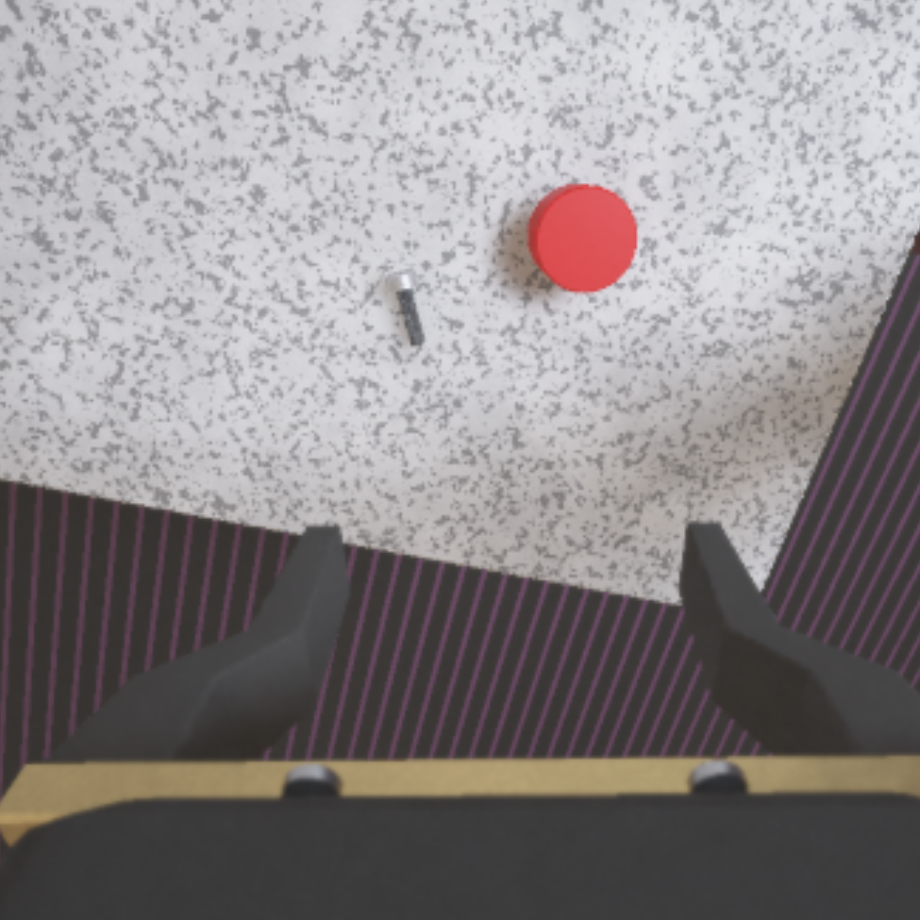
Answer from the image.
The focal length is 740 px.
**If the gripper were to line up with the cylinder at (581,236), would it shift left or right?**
I'd say right.

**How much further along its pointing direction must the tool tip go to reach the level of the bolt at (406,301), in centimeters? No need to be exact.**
25 centimeters or so.

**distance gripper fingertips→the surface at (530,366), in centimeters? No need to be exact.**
The fingertips are 27 centimeters from the surface at (530,366).

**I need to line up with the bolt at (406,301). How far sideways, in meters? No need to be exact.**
Roughly 0.05 meters to the left for the bolt at (406,301).

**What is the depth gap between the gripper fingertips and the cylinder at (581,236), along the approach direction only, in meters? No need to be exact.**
0.24 meters along the approach axis.

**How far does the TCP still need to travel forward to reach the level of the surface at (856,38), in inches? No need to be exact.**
About 11 inches.

